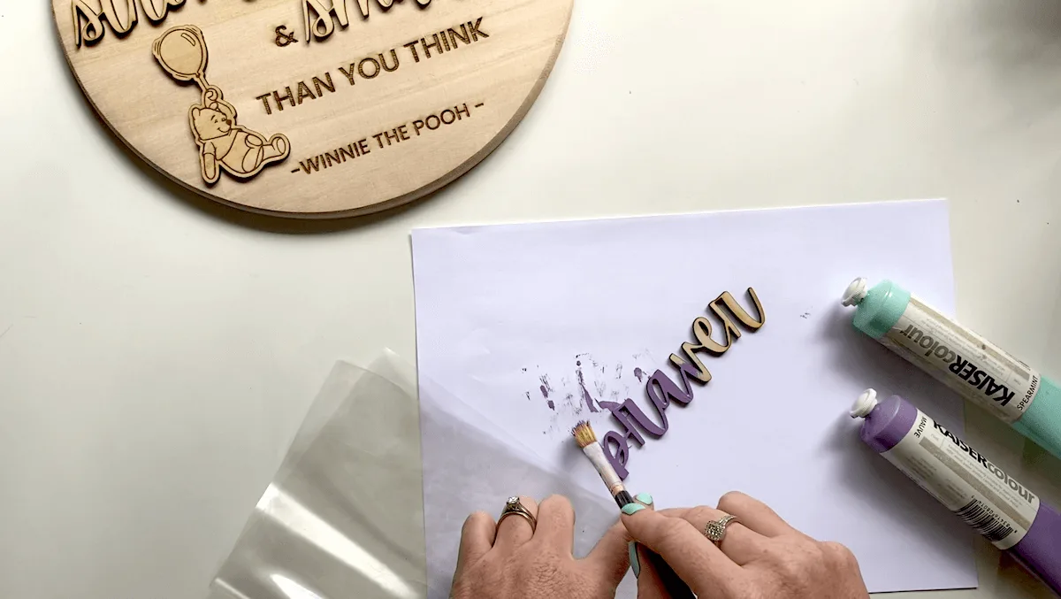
Could you work out the distance between the white paper sheet near column 752, row 392 and the paintbrush near column 600, row 462? No need to be exact. approximately 95 millimetres
larger object among the white paper sheet near column 752, row 392 and the wooden cursive name cutout near column 685, row 372? the white paper sheet
